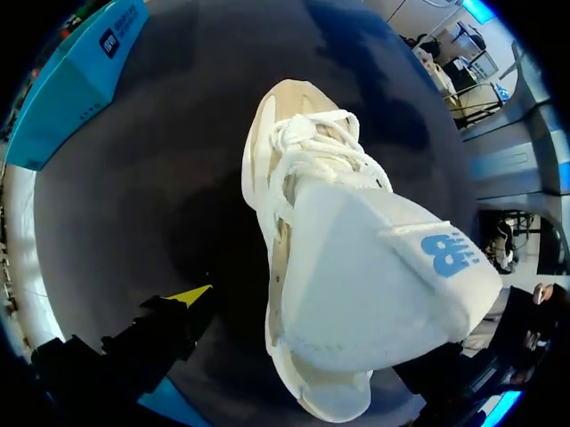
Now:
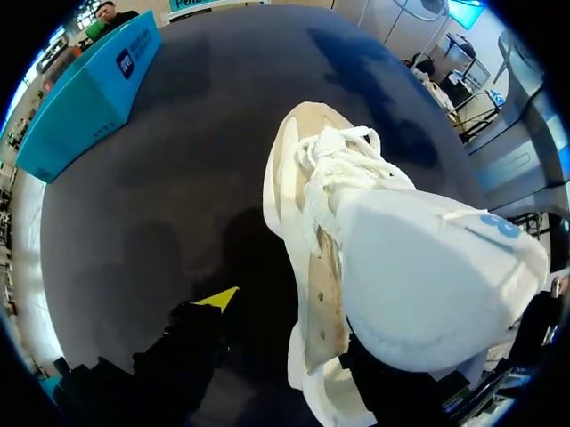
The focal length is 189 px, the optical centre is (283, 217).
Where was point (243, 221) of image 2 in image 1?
[224, 198]
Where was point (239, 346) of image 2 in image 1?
[222, 317]
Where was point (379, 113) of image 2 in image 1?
[371, 90]
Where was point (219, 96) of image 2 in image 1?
[203, 70]
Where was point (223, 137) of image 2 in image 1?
[205, 113]
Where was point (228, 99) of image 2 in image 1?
[212, 73]
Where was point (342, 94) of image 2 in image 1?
[333, 69]
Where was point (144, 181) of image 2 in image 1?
[129, 162]
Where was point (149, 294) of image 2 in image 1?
[139, 271]
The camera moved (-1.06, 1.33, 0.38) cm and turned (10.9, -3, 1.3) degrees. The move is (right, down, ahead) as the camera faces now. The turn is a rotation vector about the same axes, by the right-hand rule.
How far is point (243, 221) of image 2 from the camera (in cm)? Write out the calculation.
Same point in image 1: (224, 198)
Lens distortion: small
Corrected for the turn = (224, 198) rotated by (-10.9, 3, -1.3) degrees = (235, 235)
Shift in y = 235 - 221 = 14 px
Pixels from centre = 235 - 217 = 18 px
Depth = (focal length * move down - pixels from centre * move ahead) / shift = (189 * 1.33 - 18 * 0.38) / 14 = (251.37 - 6.84) / 14 = 244.53 / 14 = 17.5 cm
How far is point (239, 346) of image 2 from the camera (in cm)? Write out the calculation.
Same point in image 1: (222, 317)
Lens distortion: too large to triangulate
Depth: about 14.8 cm
